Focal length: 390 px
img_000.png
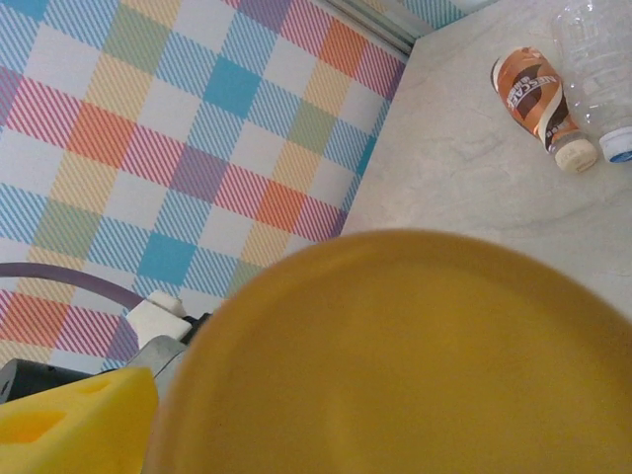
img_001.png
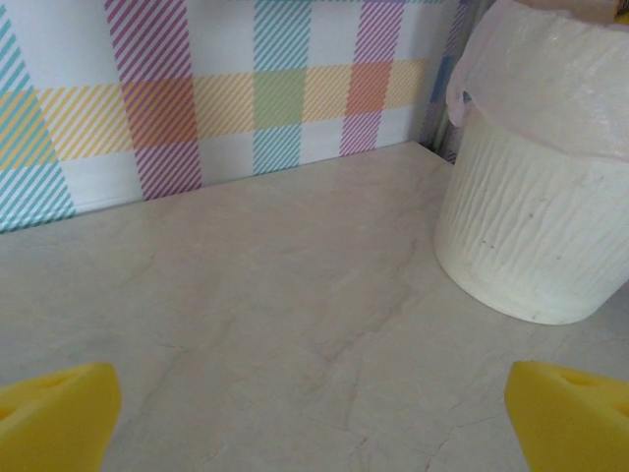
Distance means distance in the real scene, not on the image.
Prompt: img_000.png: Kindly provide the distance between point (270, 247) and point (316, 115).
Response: Measured point to point, point (270, 247) and point (316, 115) are 0.288 m apart.

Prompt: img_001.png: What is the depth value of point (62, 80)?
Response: Point (62, 80) appears at a camera distance of 0.424 m.

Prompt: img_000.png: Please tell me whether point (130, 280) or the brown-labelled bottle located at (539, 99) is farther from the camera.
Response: Of point (130, 280) and the brown-labelled bottle located at (539, 99), the one farther from the camera is point (130, 280).

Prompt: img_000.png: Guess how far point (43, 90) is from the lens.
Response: Point (43, 90) lies at roughly 0.623 m from the camera.

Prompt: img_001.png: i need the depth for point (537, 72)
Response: The estimated depth of point (537, 72) from the camera is 0.318 m.

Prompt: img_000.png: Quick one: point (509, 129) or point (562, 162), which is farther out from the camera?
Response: In terms of distance to the camera, between point (562, 162) and point (509, 129) the larger belongs to point (509, 129).

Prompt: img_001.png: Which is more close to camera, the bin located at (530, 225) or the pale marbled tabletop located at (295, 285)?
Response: Weighing the bin located at (530, 225) against the pale marbled tabletop located at (295, 285) for camera distance, the nearer is the bin.

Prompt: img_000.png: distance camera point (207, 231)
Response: The depth of point (207, 231) is 0.759 m.

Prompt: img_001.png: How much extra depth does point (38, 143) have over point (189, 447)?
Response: Behind point (189, 447), at a greater camera distance, sits point (38, 143), by 0.139 m.

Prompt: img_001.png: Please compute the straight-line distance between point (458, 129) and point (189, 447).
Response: Measured point to point, point (458, 129) and point (189, 447) are 0.731 m apart.

